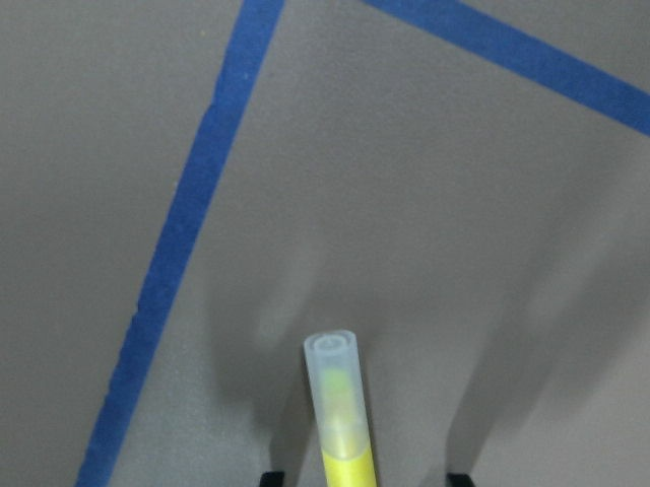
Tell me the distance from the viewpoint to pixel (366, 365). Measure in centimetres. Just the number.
15.0
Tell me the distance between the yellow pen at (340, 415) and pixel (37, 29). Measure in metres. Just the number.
0.136
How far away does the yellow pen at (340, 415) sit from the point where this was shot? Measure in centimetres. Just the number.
14.1
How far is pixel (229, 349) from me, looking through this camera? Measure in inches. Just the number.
5.8
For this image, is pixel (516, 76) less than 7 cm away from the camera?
No
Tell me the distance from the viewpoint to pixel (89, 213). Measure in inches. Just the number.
5.3
